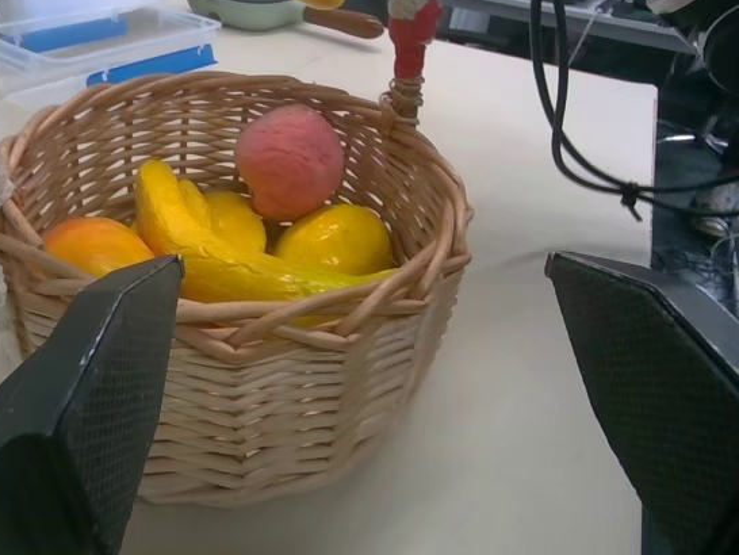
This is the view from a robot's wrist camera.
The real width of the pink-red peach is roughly 54 mm.
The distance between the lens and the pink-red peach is 269 mm.
